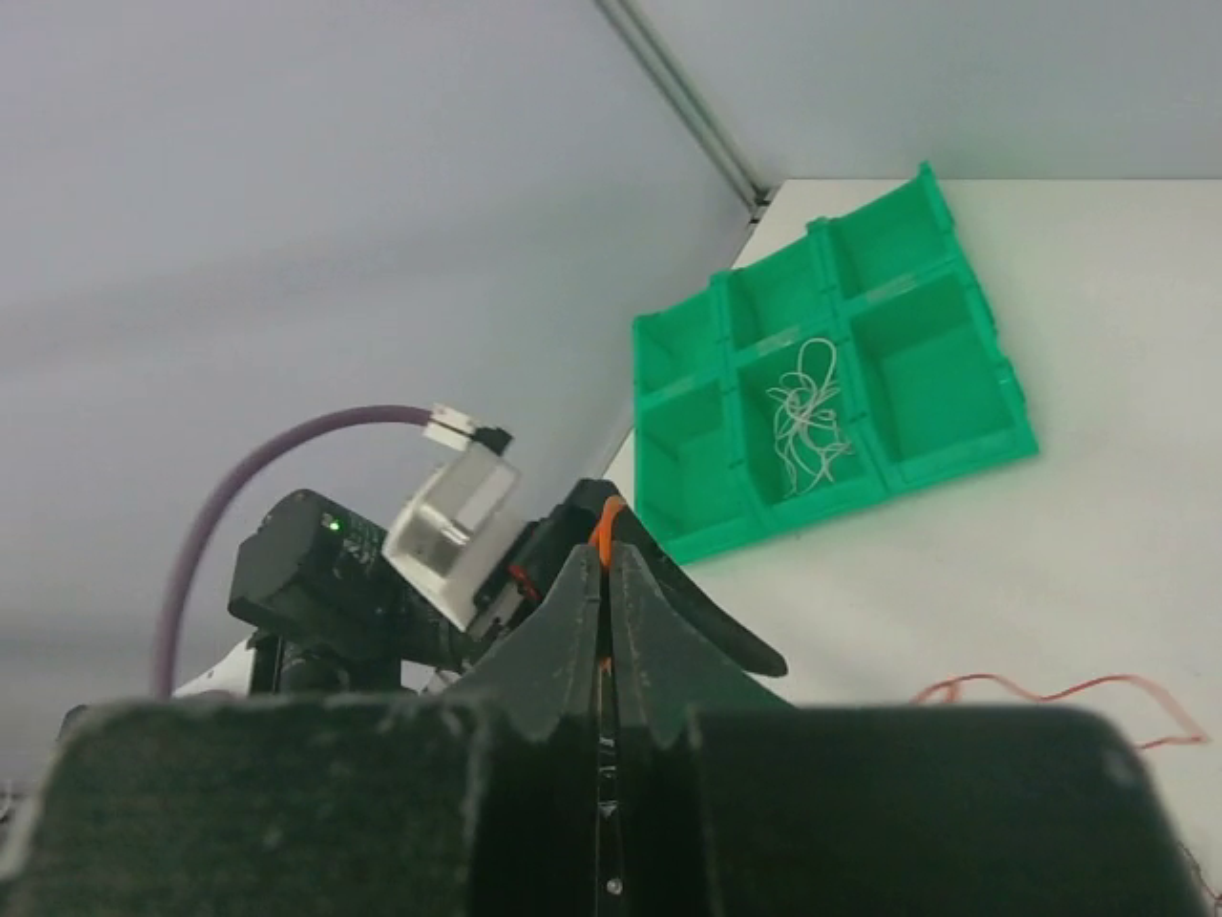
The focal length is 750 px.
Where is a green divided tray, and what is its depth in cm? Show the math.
Pixel: (905, 316)
Opposite edges: (637, 442), (987, 305)
Span in the image = sqrt((987 - 637)^2 + (442 - 305)^2) = 376 px
Actual span ≈ 36.5 cm
Depth = focal length * actual span / span in the image = 750 * 36.5 / 376 = 72.8 cm
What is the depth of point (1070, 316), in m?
0.649
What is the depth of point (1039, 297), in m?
0.676
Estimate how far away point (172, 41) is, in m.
0.608
